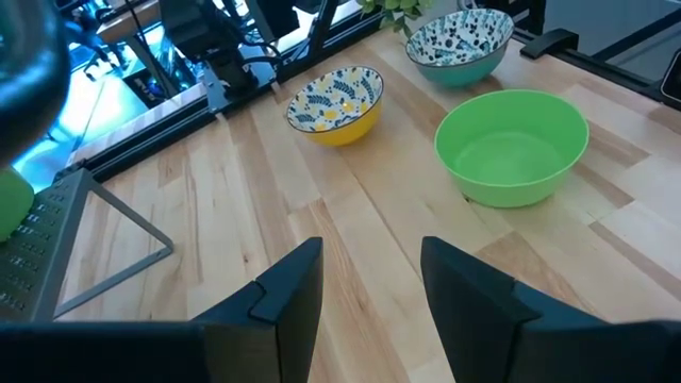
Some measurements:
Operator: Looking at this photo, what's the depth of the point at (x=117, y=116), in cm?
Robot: roughly 302.4 cm
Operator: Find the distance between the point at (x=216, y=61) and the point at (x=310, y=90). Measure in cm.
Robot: roughly 19.8 cm
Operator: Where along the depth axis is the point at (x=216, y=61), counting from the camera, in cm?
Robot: roughly 54.1 cm
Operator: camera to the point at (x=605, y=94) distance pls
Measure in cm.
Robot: roughly 33.8 cm
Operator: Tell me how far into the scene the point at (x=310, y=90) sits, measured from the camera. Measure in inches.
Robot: roughly 17.6 in
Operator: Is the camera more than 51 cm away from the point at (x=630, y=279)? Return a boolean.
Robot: false
